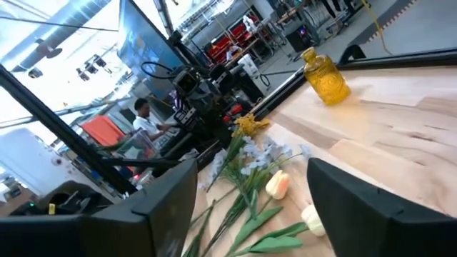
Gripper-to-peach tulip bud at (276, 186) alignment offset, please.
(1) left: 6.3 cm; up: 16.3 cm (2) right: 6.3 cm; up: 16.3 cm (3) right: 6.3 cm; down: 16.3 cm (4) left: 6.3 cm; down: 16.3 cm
(3) right: 6.3 cm; down: 16.3 cm
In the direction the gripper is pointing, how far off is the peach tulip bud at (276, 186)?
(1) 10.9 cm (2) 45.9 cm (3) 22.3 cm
(3) 22.3 cm
